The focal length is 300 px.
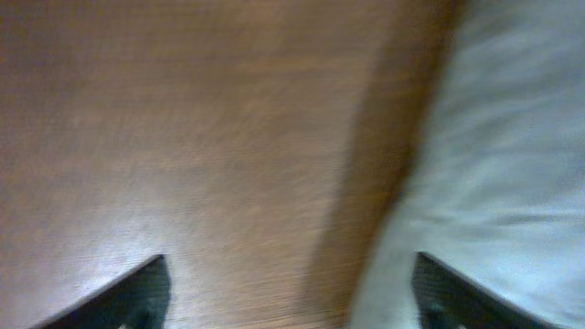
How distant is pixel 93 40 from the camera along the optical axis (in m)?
0.132

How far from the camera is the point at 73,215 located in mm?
161

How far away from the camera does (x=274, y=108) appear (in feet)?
0.486

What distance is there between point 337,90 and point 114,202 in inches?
5.21

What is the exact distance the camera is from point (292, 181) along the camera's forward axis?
16.3 cm

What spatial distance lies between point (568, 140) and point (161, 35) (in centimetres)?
22.2

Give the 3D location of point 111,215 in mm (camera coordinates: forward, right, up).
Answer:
(162, -100, -27)

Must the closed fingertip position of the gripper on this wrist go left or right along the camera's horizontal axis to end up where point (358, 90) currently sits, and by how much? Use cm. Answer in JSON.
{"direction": "right", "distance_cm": 3.4}

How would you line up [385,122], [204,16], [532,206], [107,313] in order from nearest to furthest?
[107,313] → [204,16] → [385,122] → [532,206]

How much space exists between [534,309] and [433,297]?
0.635ft

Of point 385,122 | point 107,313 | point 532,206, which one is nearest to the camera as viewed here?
point 107,313

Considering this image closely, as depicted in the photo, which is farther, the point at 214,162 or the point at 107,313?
the point at 214,162

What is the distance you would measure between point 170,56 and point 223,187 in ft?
0.230

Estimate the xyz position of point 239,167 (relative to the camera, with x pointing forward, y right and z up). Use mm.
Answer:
(158, -29, -1)

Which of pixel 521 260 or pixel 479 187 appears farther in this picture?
pixel 521 260

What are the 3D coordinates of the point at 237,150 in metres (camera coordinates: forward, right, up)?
(0.154, -0.029, 0.008)

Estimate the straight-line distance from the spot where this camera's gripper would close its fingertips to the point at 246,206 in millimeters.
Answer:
76

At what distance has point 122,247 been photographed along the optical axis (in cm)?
16.9

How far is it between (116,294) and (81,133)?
11.1 centimetres

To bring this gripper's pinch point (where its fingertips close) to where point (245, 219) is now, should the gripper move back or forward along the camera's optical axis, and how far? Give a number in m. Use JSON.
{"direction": "forward", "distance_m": 0.074}

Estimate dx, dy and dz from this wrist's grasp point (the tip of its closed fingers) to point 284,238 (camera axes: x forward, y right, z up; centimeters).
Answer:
(8.0, -0.4, -1.0)

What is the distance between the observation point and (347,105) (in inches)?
5.91

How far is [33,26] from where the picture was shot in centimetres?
12.9

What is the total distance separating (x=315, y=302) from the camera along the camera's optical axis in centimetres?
19.4

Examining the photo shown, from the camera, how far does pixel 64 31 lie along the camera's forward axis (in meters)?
0.130

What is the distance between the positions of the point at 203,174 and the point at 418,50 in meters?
0.125

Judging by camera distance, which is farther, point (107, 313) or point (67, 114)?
point (67, 114)
